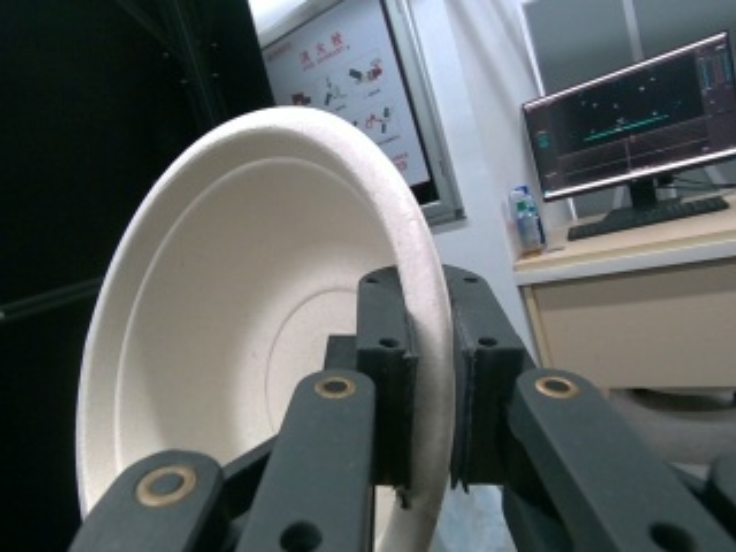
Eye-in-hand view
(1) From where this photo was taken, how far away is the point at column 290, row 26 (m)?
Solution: 1.59
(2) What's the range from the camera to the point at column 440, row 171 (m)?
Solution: 1.47
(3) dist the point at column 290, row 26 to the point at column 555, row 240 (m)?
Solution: 1.09
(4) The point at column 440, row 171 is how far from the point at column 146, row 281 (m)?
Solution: 1.34
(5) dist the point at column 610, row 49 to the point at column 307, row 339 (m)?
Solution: 2.06
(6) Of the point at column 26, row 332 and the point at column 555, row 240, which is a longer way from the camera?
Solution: point at column 555, row 240
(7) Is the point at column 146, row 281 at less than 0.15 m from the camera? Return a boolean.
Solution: False
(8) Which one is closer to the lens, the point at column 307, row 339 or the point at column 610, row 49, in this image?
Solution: point at column 307, row 339
